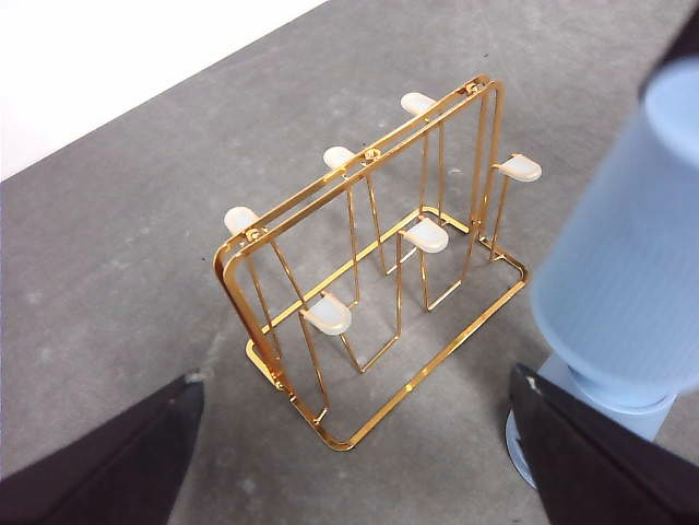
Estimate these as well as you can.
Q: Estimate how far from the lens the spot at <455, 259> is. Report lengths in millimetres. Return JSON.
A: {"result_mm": 463}
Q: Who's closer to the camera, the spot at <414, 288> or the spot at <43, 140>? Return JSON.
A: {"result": "spot at <414, 288>"}
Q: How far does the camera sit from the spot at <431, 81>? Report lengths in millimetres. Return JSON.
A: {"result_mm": 630}
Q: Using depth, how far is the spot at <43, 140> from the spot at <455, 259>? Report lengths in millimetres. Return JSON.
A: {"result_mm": 512}
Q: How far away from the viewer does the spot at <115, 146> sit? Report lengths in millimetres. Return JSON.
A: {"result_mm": 610}
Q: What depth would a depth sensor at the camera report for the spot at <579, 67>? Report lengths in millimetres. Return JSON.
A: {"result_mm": 619}
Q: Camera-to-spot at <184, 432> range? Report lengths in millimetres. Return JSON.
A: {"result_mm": 109}
